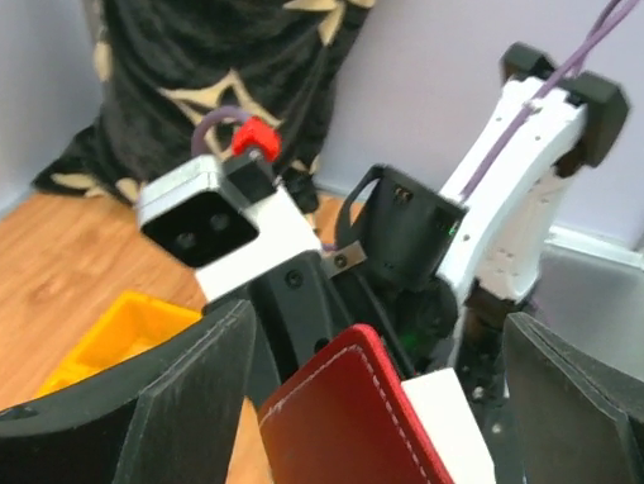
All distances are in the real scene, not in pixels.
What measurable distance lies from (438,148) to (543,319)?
0.343m

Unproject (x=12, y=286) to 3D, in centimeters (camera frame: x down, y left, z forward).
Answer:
(6.2, 42.2, 79.5)

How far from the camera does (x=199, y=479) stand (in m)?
0.111

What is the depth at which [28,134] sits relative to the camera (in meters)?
0.933

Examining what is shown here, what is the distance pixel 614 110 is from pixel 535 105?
6.7 cm

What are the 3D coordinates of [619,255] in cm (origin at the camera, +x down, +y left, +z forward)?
(2.3, -51.4, 89.3)

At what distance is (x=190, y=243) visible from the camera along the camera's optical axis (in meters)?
0.253

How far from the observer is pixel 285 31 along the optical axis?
2.276 ft

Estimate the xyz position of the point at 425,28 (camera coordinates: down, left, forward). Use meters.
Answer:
(-0.322, -0.157, 0.814)

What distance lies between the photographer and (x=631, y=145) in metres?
0.801

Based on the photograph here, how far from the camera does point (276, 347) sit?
0.229 metres

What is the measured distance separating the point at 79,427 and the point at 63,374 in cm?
60.0

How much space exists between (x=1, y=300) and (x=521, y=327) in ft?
2.644

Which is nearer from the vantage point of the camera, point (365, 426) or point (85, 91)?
point (365, 426)

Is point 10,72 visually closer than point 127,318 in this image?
No

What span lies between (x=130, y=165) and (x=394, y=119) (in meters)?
0.429

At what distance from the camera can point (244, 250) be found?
260 millimetres

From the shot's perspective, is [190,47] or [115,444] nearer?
[115,444]

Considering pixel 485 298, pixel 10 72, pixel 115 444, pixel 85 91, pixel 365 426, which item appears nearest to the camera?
pixel 115 444

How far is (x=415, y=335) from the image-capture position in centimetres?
33.8

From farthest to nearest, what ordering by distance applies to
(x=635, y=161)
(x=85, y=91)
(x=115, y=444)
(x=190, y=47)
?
(x=85, y=91) → (x=635, y=161) → (x=190, y=47) → (x=115, y=444)

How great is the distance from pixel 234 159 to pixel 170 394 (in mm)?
173

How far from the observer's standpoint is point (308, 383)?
17.6 cm
